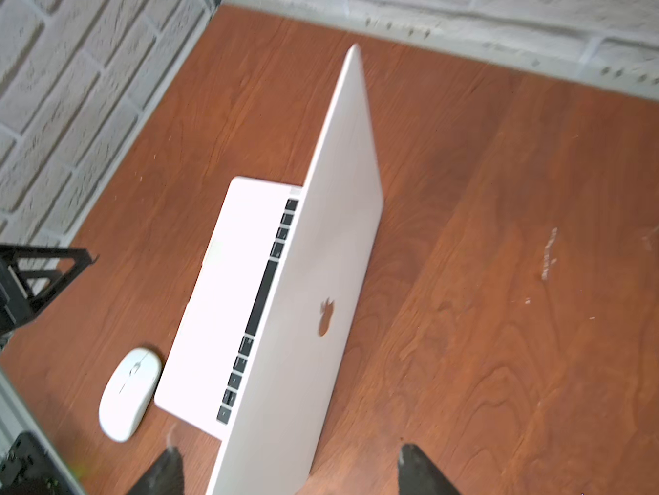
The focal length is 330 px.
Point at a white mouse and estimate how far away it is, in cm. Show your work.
Pixel: (129, 389)
Endpoints: (108, 383), (148, 403)
Apparent span = √((148 − 108)² + (403 − 383)²) = 45 px
Actual span ≈ 6.0 cm
Distance = focal length × actual span ÷ apparent span = 330 × 6.0 ÷ 45 = 44.0 cm
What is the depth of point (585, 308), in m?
0.312
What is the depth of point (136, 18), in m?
0.560
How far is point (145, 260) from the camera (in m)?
0.504
